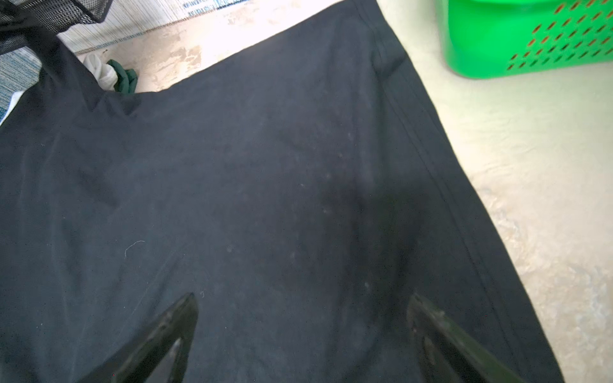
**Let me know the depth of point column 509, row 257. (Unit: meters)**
0.147 m

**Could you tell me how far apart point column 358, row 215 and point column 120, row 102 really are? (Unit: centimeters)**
41.4 cm

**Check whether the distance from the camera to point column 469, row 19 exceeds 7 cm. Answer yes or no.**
Yes

